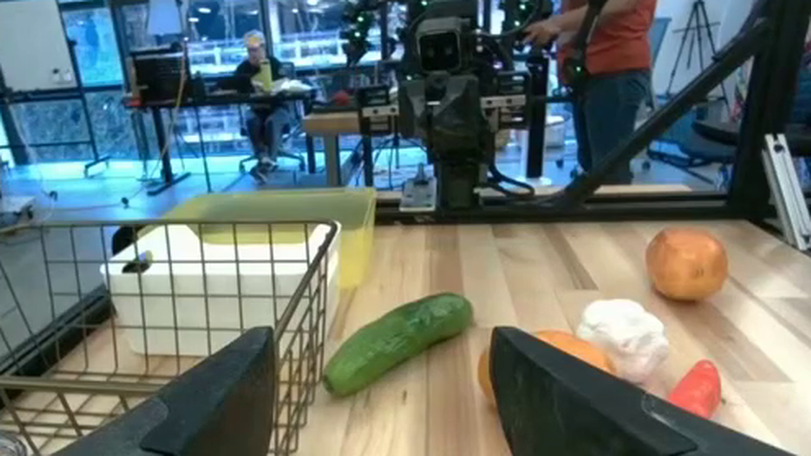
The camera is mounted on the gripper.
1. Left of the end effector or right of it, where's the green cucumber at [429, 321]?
right
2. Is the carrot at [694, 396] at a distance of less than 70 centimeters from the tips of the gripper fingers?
yes
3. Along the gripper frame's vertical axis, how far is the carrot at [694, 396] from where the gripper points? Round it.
14 centimeters down
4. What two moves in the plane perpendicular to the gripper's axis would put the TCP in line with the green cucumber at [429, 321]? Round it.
7 centimeters to the right, 14 centimeters down
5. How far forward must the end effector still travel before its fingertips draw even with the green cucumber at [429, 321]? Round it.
29 centimeters
